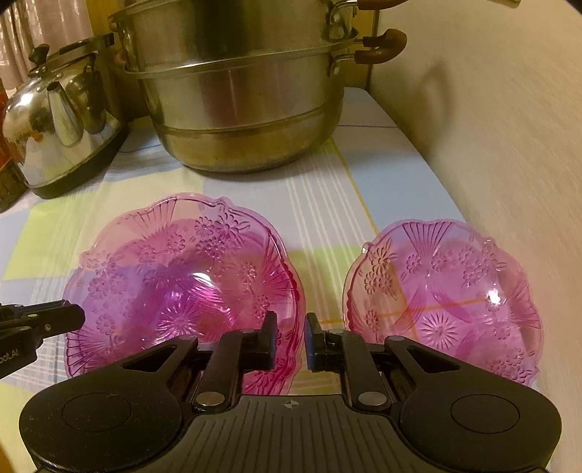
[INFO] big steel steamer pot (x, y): column 239, row 86
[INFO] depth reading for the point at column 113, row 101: 0.351 meters.
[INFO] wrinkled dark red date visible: False.
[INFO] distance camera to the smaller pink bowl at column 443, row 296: 0.220 meters.
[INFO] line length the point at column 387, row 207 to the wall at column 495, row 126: 0.156 meters.
